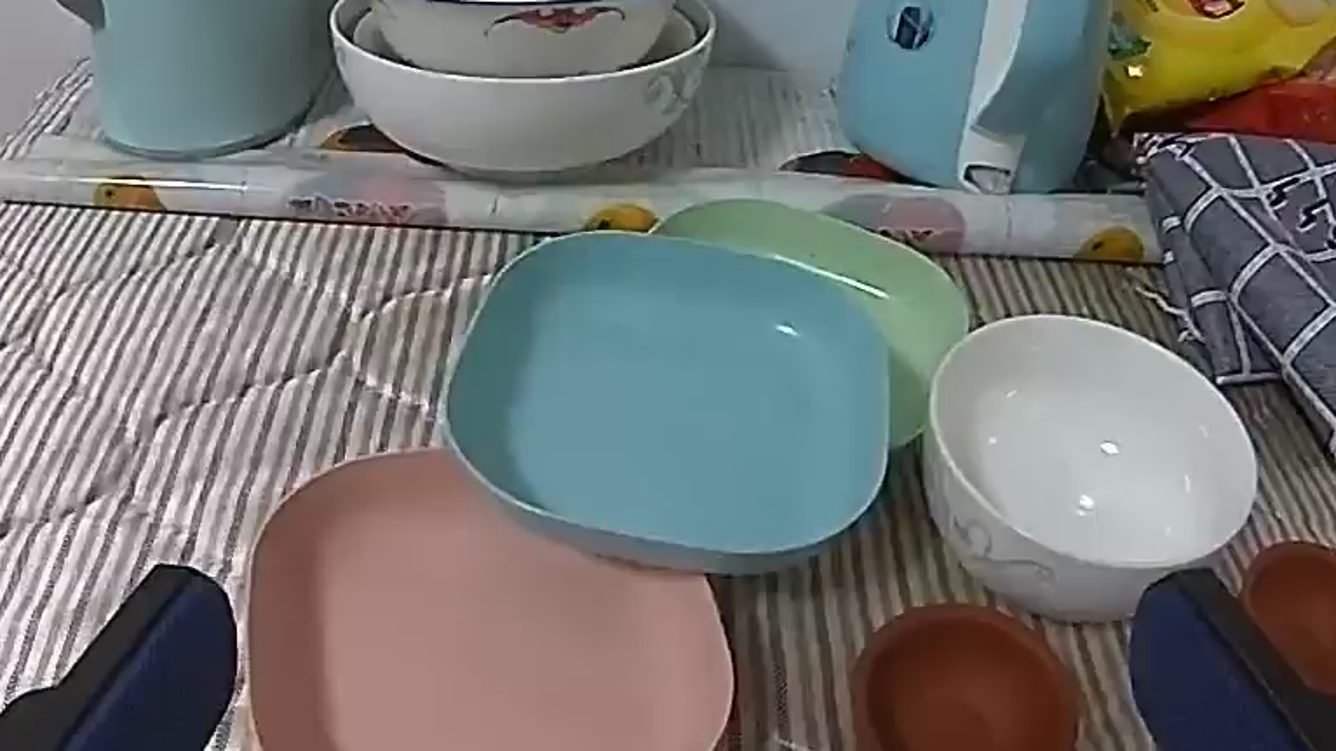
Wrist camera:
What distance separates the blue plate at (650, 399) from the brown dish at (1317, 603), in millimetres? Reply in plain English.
Best guess: 266 mm.

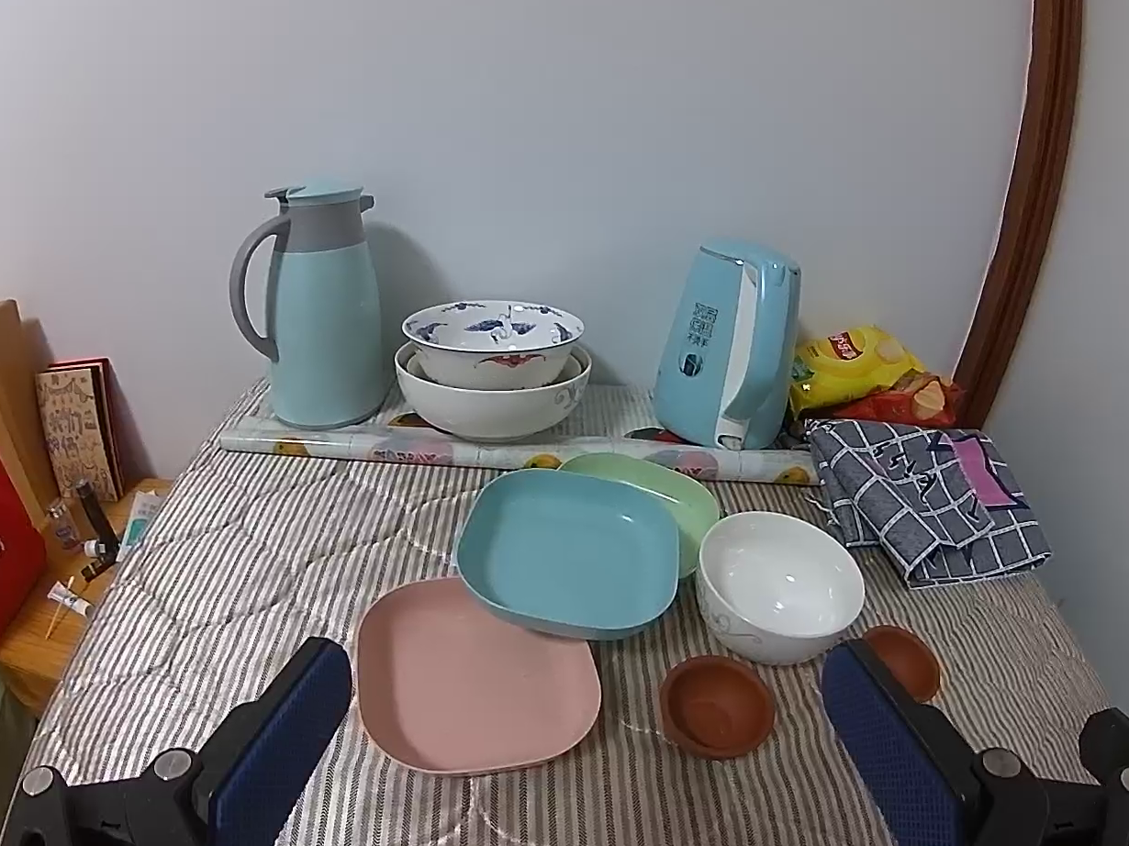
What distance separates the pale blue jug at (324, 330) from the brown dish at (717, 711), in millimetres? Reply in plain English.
Best guess: 466 mm.

